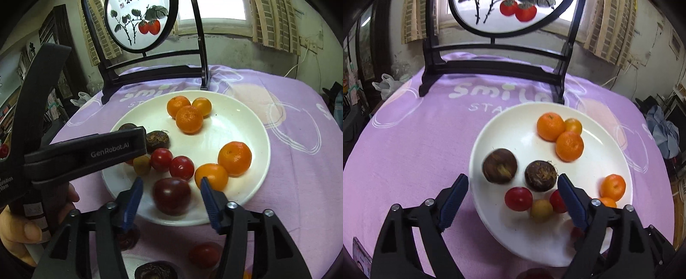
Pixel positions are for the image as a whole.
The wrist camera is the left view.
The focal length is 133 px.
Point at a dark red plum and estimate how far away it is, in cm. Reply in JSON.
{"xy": [172, 196], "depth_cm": 11.6}
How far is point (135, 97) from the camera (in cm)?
35.7
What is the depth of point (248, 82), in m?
0.292
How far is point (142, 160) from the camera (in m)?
0.169
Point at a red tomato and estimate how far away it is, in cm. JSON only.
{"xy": [205, 254], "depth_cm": 9.1}
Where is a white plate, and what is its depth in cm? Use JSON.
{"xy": [236, 120], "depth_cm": 21.3}
